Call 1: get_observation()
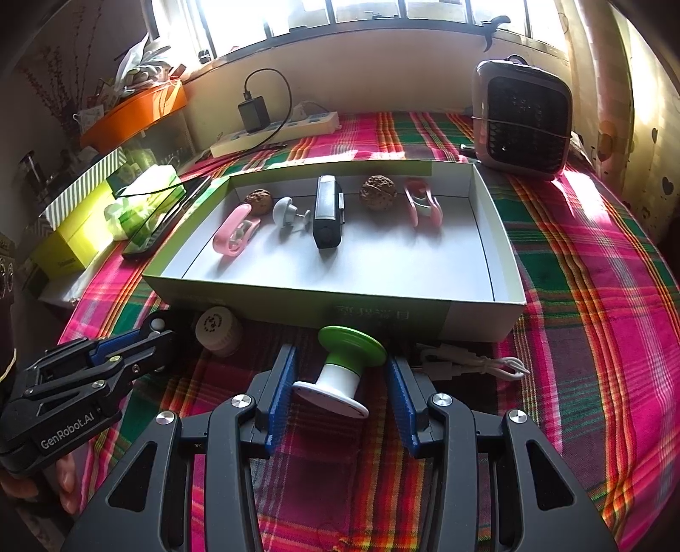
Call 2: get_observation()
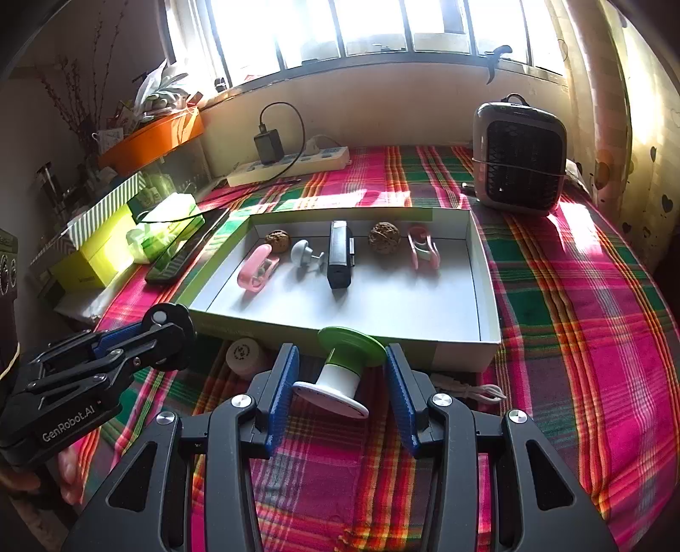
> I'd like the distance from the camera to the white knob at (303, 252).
23.4 cm
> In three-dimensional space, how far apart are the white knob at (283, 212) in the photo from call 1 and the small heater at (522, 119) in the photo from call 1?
25.4 cm
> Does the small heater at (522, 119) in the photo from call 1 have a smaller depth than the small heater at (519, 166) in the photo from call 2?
yes
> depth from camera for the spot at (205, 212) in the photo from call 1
21.7 cm
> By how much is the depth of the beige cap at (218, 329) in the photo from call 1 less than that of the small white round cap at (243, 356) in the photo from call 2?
3.1 cm
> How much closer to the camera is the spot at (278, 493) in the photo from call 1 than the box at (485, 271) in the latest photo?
7.4 cm
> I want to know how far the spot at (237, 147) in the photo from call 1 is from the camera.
42.1 cm
